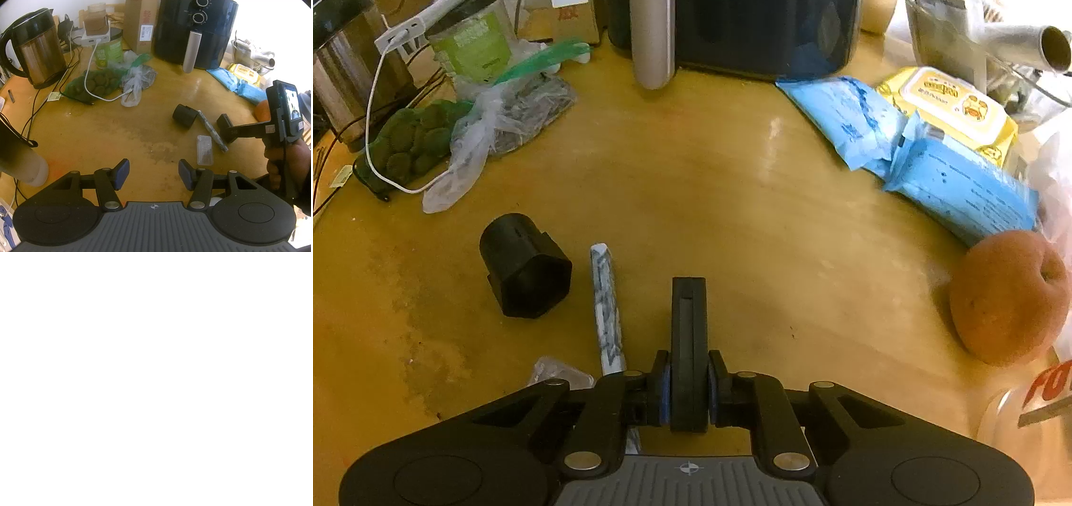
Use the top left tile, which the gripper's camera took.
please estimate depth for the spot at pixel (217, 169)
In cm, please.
about 27.8 cm
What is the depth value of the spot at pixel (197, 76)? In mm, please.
about 438 mm
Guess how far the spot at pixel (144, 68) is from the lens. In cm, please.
about 41.3 cm
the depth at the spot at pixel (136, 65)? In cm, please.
about 38.3 cm
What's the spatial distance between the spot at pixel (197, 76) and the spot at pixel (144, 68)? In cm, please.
about 17.4 cm
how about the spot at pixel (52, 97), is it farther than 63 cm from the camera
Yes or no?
no
